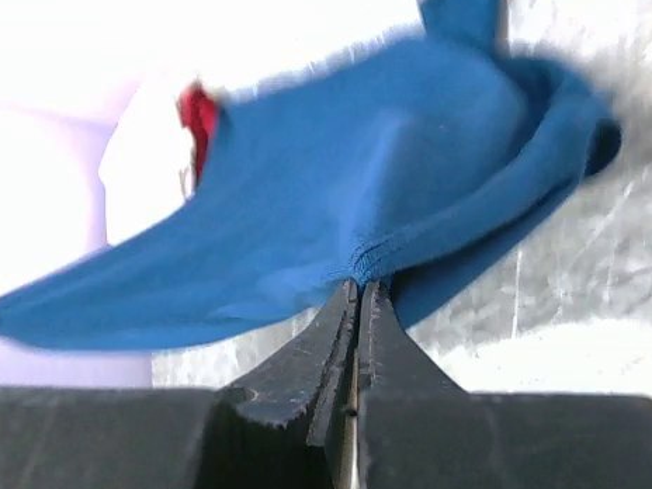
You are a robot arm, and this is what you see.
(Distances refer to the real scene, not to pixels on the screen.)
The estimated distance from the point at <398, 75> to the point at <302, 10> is 0.221 meters.
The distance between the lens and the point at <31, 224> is 0.909 meters.
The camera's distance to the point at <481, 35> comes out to 0.462 meters.
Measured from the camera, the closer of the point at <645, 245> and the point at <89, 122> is the point at <645, 245>.
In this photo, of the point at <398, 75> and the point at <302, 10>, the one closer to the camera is the point at <398, 75>.
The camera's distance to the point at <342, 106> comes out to 0.581 meters.
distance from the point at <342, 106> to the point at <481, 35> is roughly 0.170 meters
